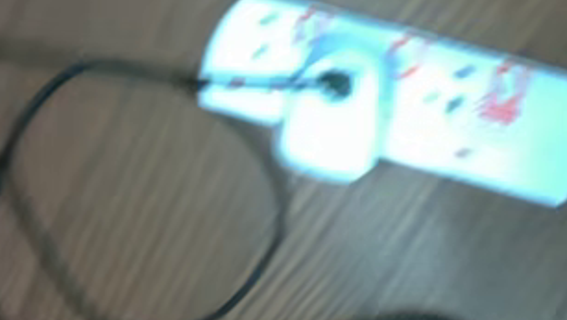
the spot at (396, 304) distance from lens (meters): 0.34
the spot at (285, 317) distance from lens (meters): 0.36
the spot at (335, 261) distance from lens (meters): 0.35
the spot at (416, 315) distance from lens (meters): 0.34
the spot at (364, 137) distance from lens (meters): 0.29
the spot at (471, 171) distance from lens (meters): 0.30
